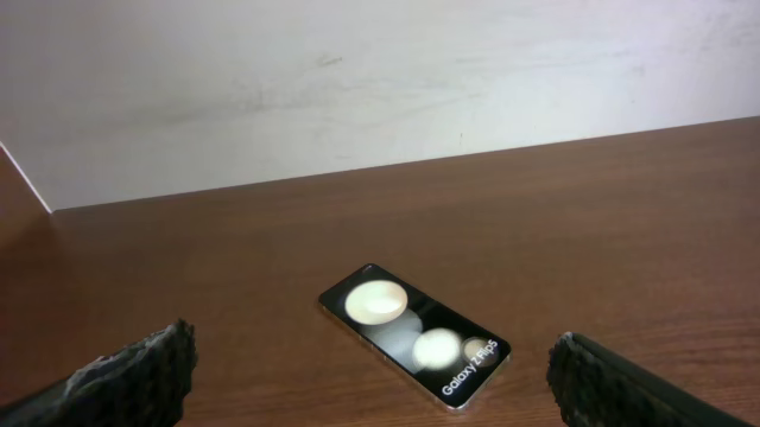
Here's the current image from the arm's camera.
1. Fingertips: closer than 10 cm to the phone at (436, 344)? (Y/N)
N.
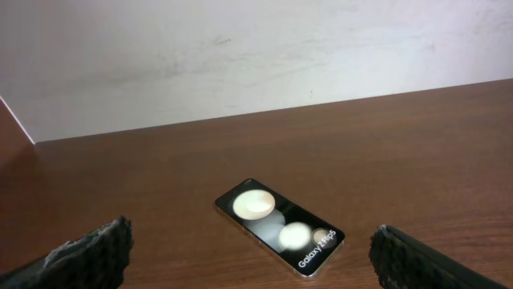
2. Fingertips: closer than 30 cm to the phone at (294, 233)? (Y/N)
Y.
